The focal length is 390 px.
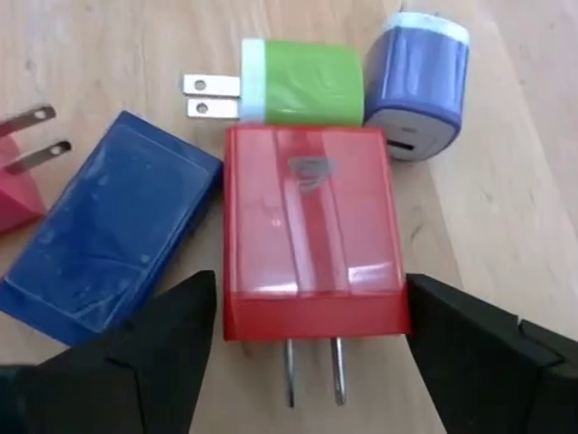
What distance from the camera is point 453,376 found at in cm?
8.1

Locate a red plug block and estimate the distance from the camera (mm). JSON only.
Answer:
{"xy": [316, 229], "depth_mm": 94}

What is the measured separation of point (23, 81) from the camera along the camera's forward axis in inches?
4.87

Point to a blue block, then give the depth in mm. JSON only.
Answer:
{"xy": [110, 241], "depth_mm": 95}

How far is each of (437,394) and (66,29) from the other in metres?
0.159

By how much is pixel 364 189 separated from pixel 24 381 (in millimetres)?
80

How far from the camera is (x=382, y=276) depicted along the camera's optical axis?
93 millimetres

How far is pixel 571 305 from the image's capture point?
12.9cm

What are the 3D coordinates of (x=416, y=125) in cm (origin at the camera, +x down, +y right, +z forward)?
(-2.6, 3.6, 11.4)

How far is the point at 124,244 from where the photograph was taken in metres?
0.095

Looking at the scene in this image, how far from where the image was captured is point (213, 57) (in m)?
0.137

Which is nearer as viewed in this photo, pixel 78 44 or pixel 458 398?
pixel 458 398

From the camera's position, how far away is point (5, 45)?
127mm

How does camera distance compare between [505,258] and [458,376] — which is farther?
[505,258]

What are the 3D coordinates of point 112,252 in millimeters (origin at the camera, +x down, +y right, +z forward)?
(9, -44, 94)

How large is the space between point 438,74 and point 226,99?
0.196 feet

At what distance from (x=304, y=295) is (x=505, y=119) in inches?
4.34

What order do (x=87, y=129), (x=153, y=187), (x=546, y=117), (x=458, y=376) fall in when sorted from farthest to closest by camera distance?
(x=546, y=117), (x=87, y=129), (x=153, y=187), (x=458, y=376)

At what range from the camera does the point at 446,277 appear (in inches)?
4.93
